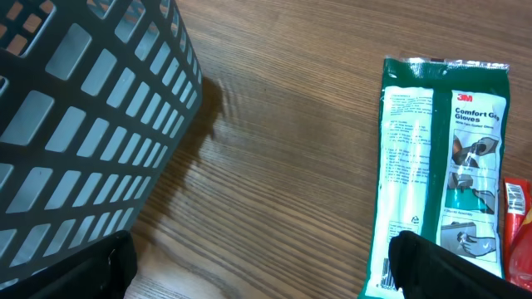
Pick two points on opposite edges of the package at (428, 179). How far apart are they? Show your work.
Real span ≈ 12.5 cm
Edges: (378, 177), (498, 184)
Span in the image = √((498 - 378)² + (184 - 177)²) = 120 px
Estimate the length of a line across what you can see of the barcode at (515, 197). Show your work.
Real span ≈ 3.1 cm
Edges: (514, 184), (517, 213)
Span in the image = √((517 - 514)² + (213 - 184)²) = 29 px
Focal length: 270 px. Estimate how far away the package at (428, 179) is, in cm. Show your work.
Distance from the camera = focal length · real span / span in the image = 270 · 12.5 / 120 = 28.1 cm
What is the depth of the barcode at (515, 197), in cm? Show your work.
Distance from the camera = focal length · real span / span in the image = 270 · 3.1 / 29 = 28.9 cm
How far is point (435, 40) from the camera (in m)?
0.338
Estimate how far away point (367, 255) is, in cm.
29.8
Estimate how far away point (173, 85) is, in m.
0.237
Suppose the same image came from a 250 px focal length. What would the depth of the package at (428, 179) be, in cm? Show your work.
Distance from the camera = focal length · real span / span in the image = 250 · 12.5 / 120 = 26.0 cm
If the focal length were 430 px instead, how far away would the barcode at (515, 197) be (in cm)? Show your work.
Distance from the camera = focal length · real span / span in the image = 430 · 3.1 / 29 = 46.0 cm
